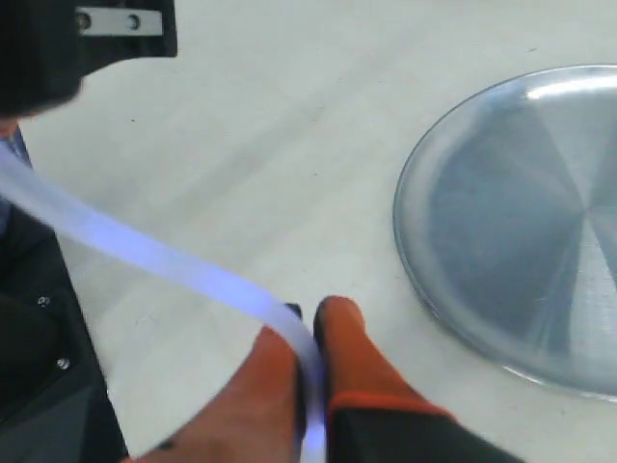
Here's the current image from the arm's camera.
farther from camera (the plate located at [511, 222] vs point [201, 43]): point [201, 43]
